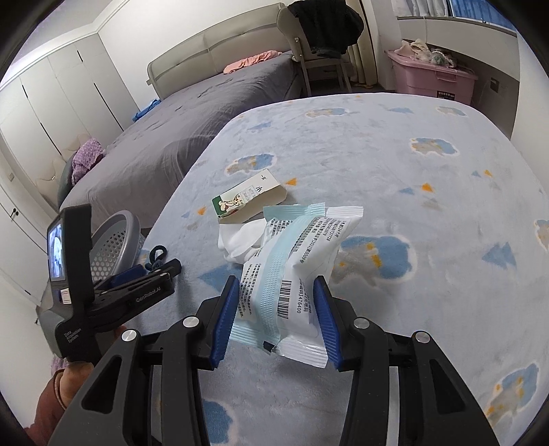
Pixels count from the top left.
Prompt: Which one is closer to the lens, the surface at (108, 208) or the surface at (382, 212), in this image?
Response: surface at (382, 212)

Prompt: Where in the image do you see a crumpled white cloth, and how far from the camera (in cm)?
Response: (240, 240), 20 centimetres

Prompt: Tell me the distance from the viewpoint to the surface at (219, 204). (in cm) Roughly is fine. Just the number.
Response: 24

